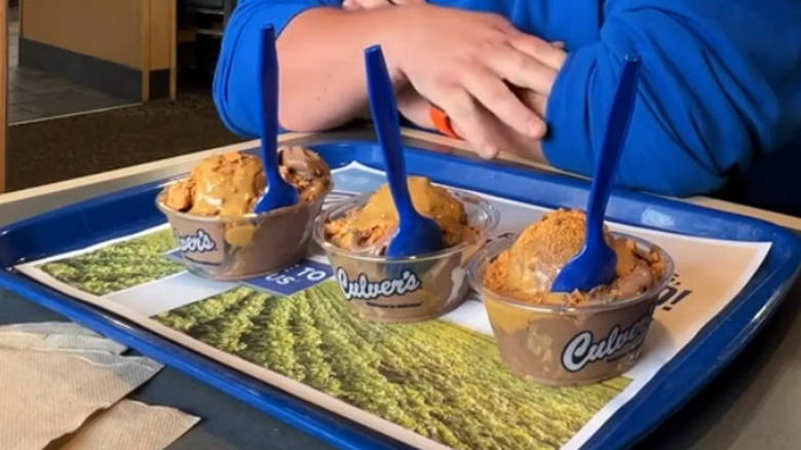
Any idea how wide the paper cup of frozen custard at 569,328 is? Answer in centimetres. Reply in plain English. Around 8.6 cm across.
Figure out the length of the blue plastic spoon at 599,194. Answer in centimetres. Reply in plain English. Best guess, 13.2 cm.
i need the depth for the paper cup of frozen custard at 569,328
Answer in centimetres. Reply in plain English. I'd estimate 85.3 cm.
